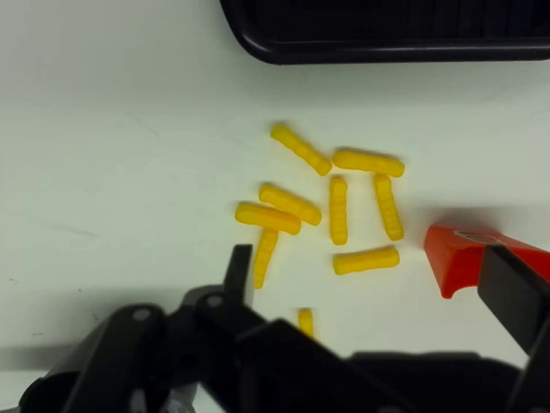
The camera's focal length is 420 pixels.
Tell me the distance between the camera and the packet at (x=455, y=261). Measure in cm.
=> Roughly 28 centimetres
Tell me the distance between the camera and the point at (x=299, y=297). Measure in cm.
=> Roughly 36 centimetres
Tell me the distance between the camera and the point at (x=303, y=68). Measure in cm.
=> Roughly 31 centimetres
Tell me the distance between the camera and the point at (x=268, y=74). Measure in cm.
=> Roughly 31 centimetres
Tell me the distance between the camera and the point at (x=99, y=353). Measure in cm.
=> Roughly 10 centimetres
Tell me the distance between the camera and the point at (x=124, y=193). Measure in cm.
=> Roughly 34 centimetres
